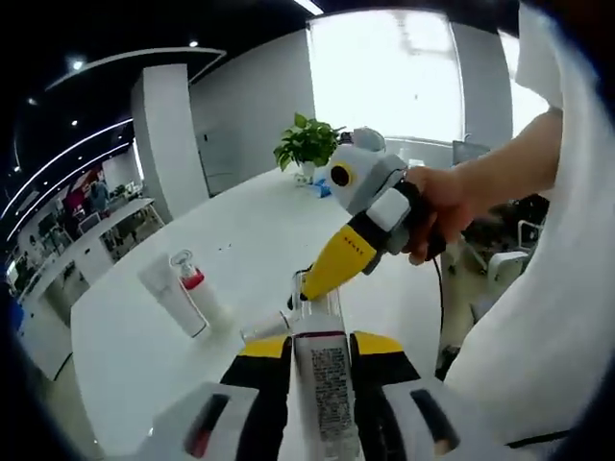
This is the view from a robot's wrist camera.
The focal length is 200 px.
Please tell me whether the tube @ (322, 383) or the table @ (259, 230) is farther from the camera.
the table

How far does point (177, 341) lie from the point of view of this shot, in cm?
30.8 centimeters

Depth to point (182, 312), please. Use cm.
26.8 centimeters

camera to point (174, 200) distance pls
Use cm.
214.4 centimeters

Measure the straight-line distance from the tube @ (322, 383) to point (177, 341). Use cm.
38.9 centimeters

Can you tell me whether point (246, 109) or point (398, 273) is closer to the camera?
point (398, 273)

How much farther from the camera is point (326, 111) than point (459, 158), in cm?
73.5 centimeters

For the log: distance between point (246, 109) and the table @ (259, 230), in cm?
262.9 centimeters

